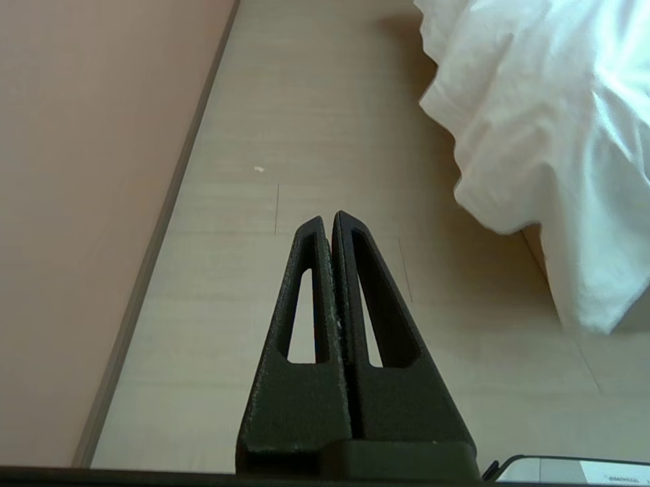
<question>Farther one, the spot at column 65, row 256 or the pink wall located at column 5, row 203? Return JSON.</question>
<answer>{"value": "spot at column 65, row 256"}</answer>
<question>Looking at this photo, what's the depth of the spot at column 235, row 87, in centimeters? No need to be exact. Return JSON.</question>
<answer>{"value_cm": 159}</answer>
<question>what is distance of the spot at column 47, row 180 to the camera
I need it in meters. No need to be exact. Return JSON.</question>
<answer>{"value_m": 0.54}</answer>
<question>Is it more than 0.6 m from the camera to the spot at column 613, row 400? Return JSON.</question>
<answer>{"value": true}</answer>
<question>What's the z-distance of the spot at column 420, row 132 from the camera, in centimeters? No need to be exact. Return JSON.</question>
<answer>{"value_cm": 145}</answer>
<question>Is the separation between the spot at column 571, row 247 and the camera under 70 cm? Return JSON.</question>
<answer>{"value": true}</answer>
